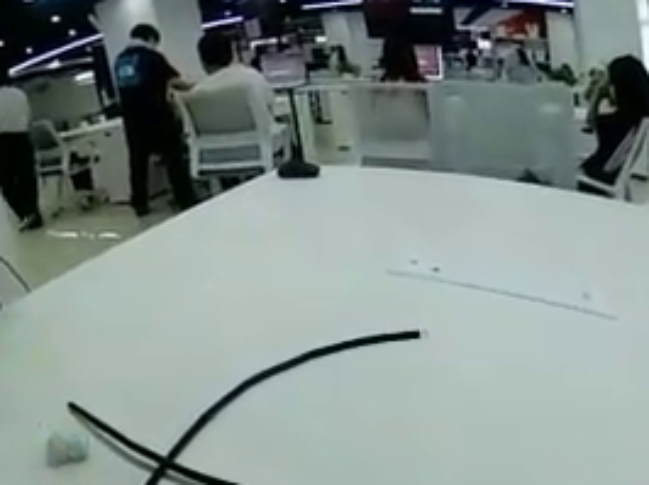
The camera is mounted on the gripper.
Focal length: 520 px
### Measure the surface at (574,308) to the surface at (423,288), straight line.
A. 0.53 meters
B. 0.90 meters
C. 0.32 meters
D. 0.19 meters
D.

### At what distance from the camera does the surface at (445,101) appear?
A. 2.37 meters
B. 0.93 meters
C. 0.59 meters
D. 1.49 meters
D.

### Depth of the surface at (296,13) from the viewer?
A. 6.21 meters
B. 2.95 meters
A.

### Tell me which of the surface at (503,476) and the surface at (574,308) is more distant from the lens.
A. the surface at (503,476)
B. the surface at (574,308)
B.

